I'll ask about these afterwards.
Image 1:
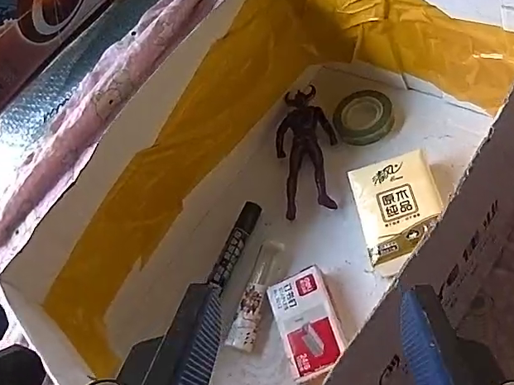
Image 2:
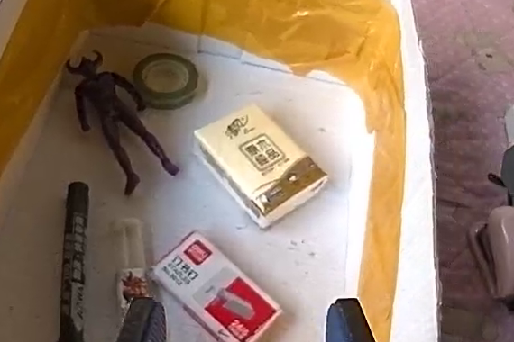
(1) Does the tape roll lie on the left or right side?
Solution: Left
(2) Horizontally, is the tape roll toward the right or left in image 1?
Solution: Right
